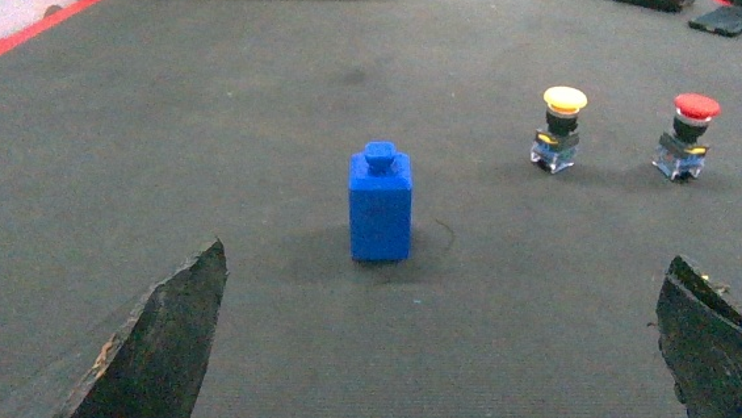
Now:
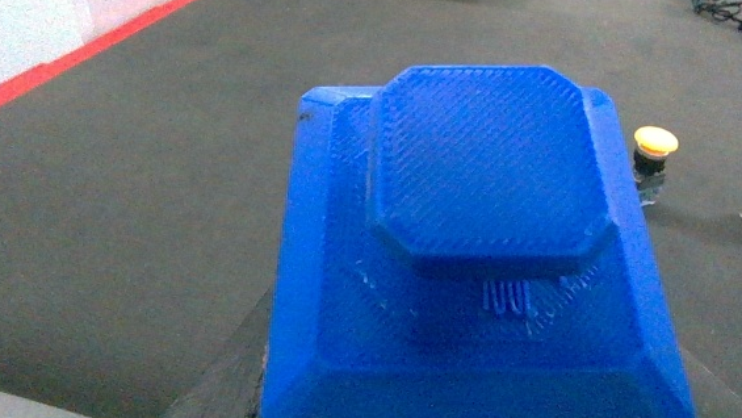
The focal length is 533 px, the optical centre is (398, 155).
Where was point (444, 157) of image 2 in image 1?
moved
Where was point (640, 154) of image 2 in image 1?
[552, 115]
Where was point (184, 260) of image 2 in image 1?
[60, 311]
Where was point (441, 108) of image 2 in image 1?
moved
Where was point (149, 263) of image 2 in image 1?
[12, 323]
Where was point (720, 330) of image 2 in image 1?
[659, 274]
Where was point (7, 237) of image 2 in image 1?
out of view
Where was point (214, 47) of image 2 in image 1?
[79, 73]
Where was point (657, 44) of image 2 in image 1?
[544, 19]
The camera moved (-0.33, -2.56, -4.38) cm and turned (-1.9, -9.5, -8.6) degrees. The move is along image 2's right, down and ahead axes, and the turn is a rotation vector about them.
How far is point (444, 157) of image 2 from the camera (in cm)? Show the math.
Same point in image 1: it moved, so can't triangulate
Depth ~ 6.4 cm
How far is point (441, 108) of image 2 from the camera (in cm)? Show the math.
Same point in image 1: it moved, so can't triangulate
Depth ~ 6.9 cm
